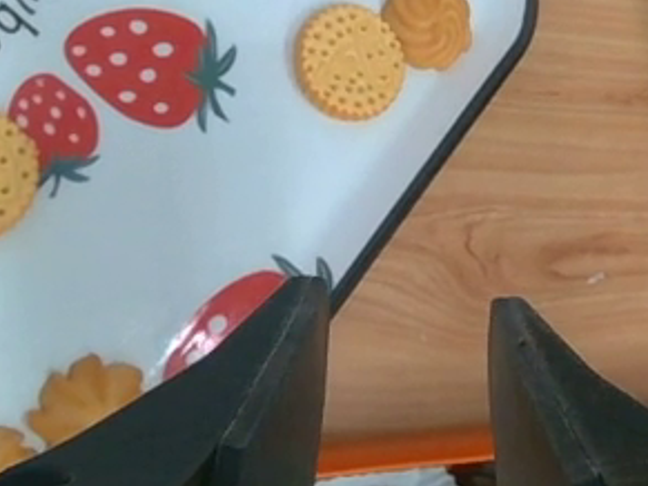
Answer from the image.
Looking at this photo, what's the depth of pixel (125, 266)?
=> 36.4 centimetres.
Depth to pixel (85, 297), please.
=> 35.7 centimetres.
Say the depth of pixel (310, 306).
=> 13.2 centimetres.
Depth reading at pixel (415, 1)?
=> 40.8 centimetres.
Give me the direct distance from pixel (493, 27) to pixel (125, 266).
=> 19.1 centimetres.
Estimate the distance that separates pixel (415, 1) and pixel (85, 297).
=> 18.3 centimetres.
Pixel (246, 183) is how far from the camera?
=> 38.2 centimetres.
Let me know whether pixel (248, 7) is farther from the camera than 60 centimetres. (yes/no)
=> No.
